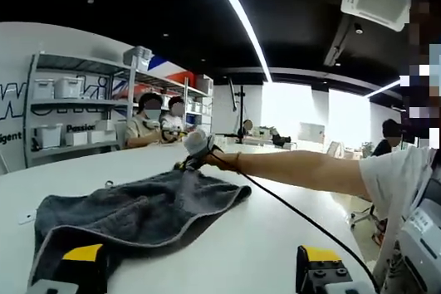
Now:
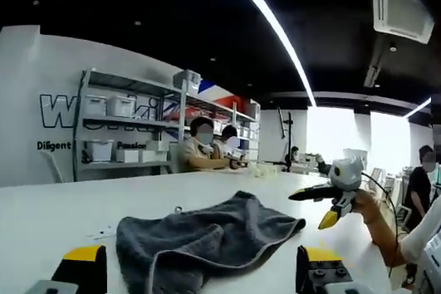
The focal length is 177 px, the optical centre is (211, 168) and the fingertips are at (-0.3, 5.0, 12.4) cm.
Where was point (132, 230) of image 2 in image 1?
[52, 209]
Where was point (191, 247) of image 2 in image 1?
[103, 223]
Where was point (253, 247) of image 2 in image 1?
[180, 219]
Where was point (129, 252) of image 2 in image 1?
[43, 231]
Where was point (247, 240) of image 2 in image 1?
[173, 212]
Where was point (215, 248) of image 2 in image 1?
[133, 223]
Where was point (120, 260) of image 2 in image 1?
[38, 242]
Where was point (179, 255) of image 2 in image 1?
[81, 232]
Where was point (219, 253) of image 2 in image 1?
[138, 229]
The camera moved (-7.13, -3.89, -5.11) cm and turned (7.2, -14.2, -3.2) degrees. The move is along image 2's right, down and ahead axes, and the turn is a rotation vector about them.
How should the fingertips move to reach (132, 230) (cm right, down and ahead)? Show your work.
Same point in image 1: (52, 209)
Lens distortion: too large to triangulate
Depth: about 32.4 cm
Right of the camera: about -16.5 cm
Down from the camera: about 12.9 cm
Offset = (right, down, depth) - fingertips = (-16.5, 12.9, 32.4) - (-0.3, 5.0, 12.4) = (-16.2, 7.9, 20.0) cm
Between the fingers? no
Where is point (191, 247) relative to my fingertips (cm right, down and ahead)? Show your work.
Same point in image 1: (103, 223)
Lens distortion: too large to triangulate
Depth: about 28.2 cm
Right of the camera: about -3.5 cm
Down from the camera: about 13.8 cm
Offset = (right, down, depth) - fingertips = (-3.5, 13.8, 28.2) - (-0.3, 5.0, 12.4) = (-3.2, 8.8, 15.8) cm
Between the fingers? no
